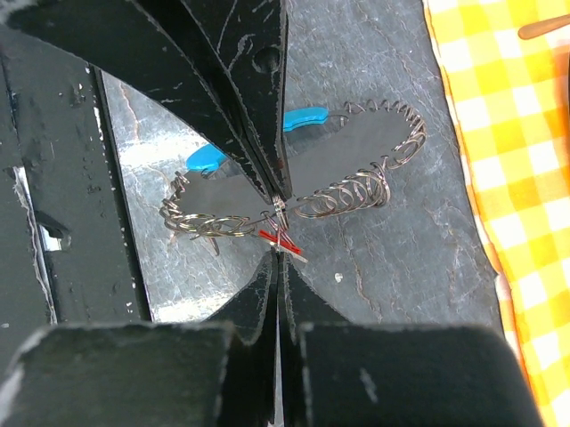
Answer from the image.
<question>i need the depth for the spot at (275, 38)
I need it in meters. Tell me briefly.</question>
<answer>0.084 m from the camera.</answer>
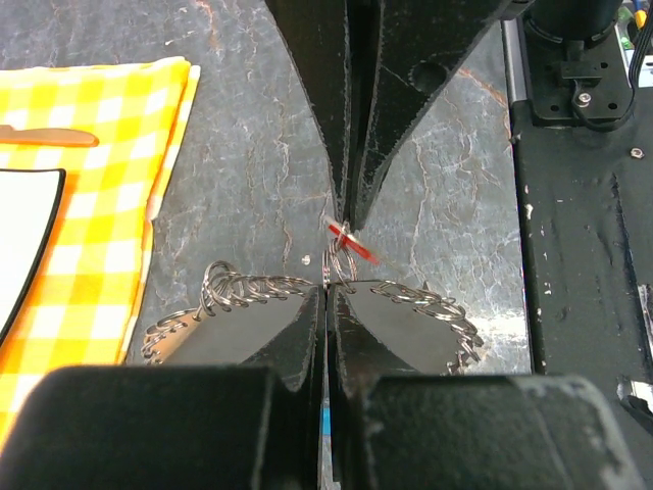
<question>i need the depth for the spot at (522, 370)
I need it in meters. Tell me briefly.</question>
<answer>0.244 m from the camera.</answer>
